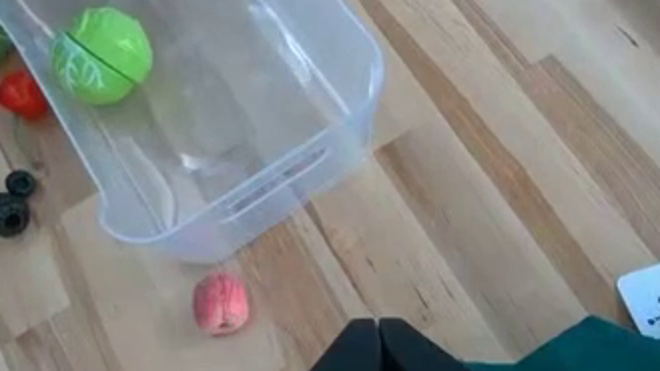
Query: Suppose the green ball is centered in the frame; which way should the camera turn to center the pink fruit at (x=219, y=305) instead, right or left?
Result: right
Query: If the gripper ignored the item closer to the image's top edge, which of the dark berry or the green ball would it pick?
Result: the dark berry
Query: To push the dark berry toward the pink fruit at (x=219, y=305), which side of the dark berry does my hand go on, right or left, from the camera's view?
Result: left
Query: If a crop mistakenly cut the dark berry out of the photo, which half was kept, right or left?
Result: right
